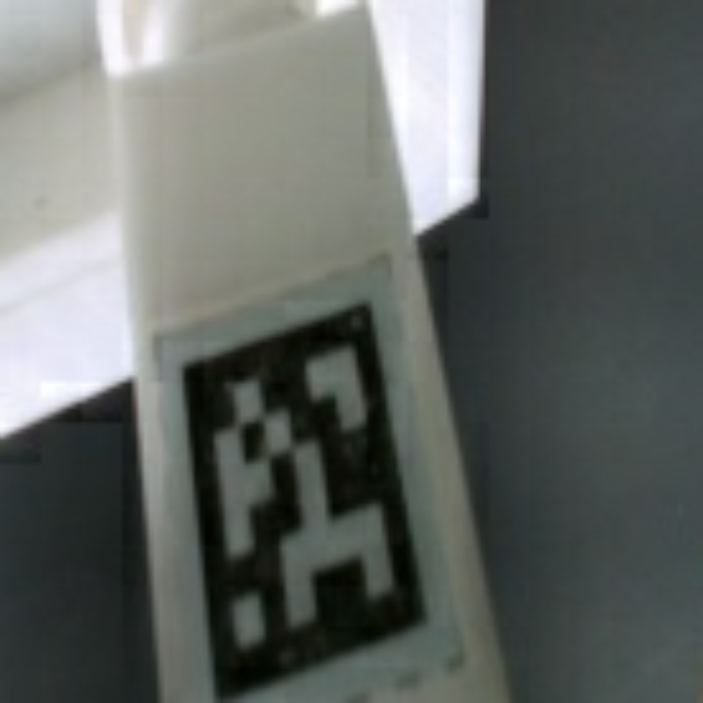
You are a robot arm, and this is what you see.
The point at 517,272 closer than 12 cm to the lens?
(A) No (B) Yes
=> A
